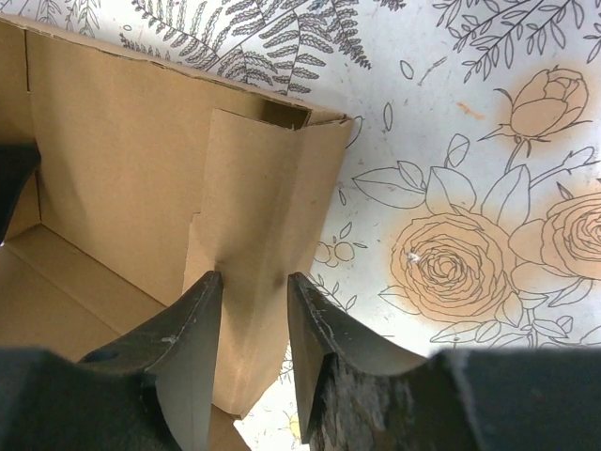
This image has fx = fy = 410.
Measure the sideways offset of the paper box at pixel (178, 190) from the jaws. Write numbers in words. thirty-seven millimetres to the left
